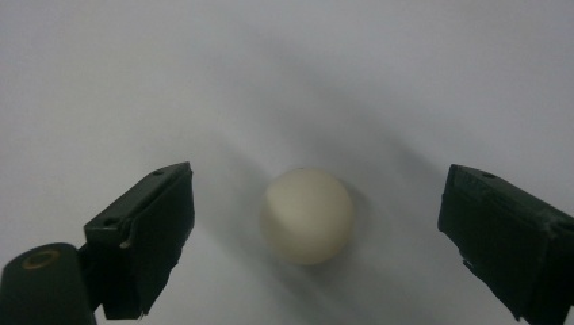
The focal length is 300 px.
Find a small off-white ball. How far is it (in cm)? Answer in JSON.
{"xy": [307, 214], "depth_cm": 11.0}
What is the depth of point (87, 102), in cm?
16.4
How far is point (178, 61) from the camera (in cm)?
16.9
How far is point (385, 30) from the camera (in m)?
0.171
